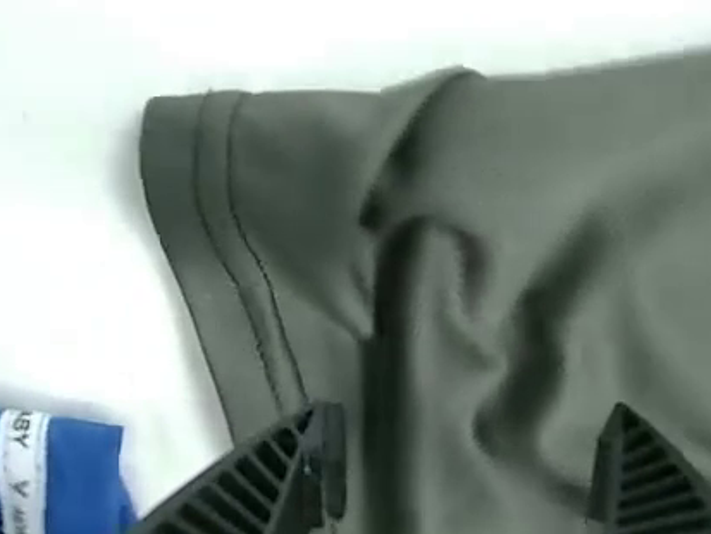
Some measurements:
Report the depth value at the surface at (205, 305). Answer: Along the camera's viewing axis, the surface at (205, 305) is 17.7 cm out.
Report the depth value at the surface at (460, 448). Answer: Along the camera's viewing axis, the surface at (460, 448) is 17.7 cm out.
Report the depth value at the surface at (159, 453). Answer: Along the camera's viewing axis, the surface at (159, 453) is 19.6 cm out.
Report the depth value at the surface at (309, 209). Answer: Along the camera's viewing axis, the surface at (309, 209) is 16.5 cm out.
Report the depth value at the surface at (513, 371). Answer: Along the camera's viewing axis, the surface at (513, 371) is 17.9 cm out.
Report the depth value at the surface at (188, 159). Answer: Along the camera's viewing axis, the surface at (188, 159) is 16.5 cm out.
